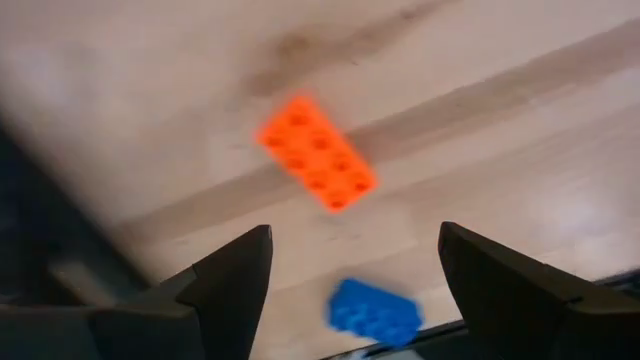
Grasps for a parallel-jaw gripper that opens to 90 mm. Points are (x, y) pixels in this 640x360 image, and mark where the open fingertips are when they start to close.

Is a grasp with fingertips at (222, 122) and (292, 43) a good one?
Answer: No

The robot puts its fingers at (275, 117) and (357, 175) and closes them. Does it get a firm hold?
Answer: No

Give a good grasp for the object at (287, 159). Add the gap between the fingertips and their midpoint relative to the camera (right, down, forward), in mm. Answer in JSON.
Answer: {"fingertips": [[283, 177], [356, 116]], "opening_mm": 57, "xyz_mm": [-2, -20, 187]}

